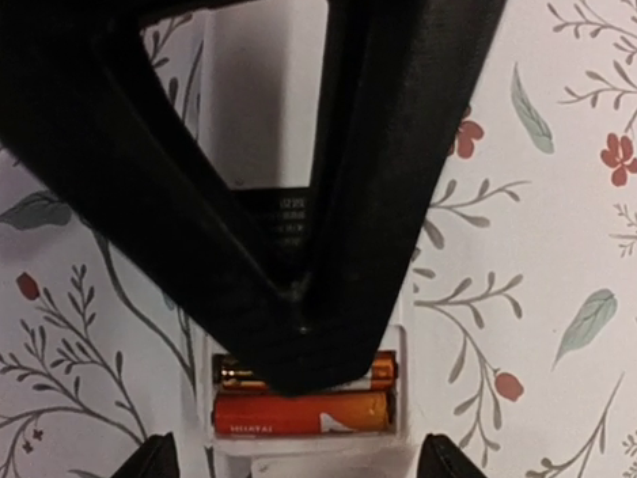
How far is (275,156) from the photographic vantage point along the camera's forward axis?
0.11m

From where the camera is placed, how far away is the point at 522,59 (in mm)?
139

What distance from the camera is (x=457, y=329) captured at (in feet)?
0.41

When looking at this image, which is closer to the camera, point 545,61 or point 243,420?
point 243,420

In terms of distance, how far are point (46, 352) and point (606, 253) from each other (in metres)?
0.18

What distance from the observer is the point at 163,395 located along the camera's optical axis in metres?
0.12

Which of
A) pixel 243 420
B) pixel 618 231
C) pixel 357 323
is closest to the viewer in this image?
pixel 357 323

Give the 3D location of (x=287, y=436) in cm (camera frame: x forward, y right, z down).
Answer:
(10.8, -0.7, 4.9)

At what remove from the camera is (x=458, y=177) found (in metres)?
0.13

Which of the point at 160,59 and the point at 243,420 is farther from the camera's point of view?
the point at 160,59

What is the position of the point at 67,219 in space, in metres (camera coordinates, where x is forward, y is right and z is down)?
(0.126, -0.076, -0.006)

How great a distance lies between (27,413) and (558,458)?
0.17m

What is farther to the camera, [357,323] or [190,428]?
[190,428]

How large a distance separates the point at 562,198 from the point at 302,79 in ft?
0.29

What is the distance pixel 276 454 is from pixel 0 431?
9.2 centimetres

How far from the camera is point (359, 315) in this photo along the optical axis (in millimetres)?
62

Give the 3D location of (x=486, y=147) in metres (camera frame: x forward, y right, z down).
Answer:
(0.134, 0.052, -0.028)

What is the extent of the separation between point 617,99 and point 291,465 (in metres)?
0.16

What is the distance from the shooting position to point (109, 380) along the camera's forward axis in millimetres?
120

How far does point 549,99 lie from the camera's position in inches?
5.42

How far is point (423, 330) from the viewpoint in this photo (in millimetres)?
126

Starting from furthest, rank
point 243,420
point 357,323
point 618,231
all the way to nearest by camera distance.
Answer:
point 618,231 → point 243,420 → point 357,323
